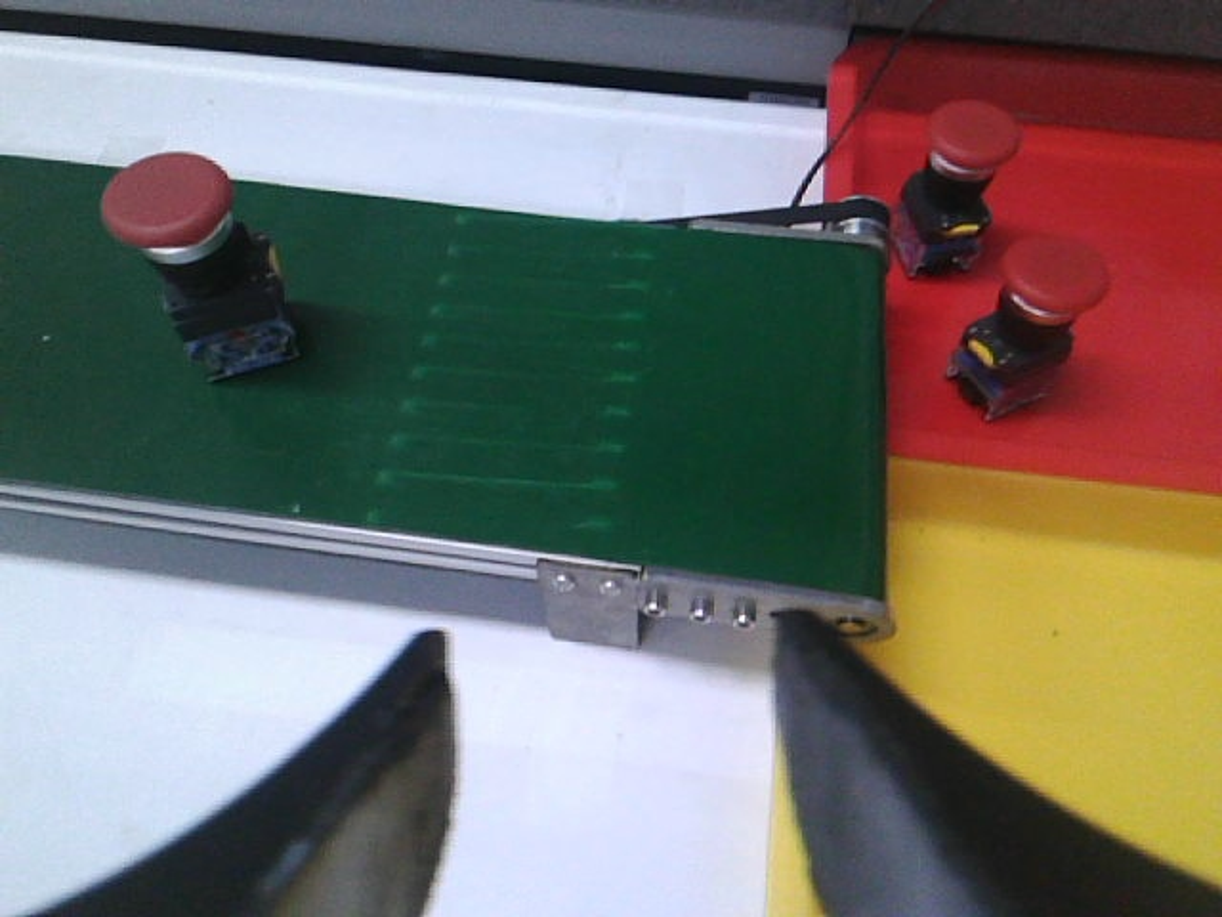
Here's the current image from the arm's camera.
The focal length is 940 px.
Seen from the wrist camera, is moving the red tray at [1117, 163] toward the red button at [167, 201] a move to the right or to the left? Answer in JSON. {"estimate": "left"}
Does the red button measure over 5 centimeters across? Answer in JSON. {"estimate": false}
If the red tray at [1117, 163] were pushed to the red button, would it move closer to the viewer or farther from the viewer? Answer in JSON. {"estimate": "closer"}
